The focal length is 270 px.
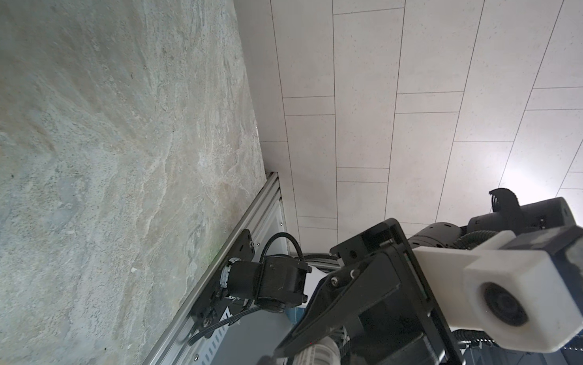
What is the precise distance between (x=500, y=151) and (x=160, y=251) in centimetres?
67.9

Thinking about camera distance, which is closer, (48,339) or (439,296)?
(439,296)

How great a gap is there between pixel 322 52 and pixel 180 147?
0.355 meters

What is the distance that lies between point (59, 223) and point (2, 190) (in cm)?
4.5

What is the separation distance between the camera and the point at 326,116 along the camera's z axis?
63.4 cm

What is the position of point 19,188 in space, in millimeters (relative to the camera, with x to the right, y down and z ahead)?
(-207, 6, 222)

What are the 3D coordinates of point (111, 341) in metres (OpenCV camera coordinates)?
(-0.192, 0.160, 0.283)

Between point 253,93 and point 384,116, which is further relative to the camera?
point 253,93

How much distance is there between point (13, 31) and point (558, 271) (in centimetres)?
36.0

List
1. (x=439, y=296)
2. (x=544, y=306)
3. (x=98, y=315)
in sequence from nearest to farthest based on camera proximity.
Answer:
1. (x=544, y=306)
2. (x=439, y=296)
3. (x=98, y=315)

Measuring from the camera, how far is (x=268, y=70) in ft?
2.055

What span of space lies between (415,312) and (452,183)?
57.0 centimetres

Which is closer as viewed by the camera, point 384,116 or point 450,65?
point 450,65

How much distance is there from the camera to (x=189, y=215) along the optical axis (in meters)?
0.404

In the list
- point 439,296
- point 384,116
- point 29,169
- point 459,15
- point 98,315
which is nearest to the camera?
point 439,296

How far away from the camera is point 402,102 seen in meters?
0.574

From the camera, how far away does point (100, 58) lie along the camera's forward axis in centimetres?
28.7

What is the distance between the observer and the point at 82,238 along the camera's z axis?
262mm

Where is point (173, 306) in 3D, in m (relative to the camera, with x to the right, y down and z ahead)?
(-0.164, 0.164, 0.371)

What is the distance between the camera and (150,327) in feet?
1.088

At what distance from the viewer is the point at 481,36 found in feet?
1.603

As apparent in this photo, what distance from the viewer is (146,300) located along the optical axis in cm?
32.7

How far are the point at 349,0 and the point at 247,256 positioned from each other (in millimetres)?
505
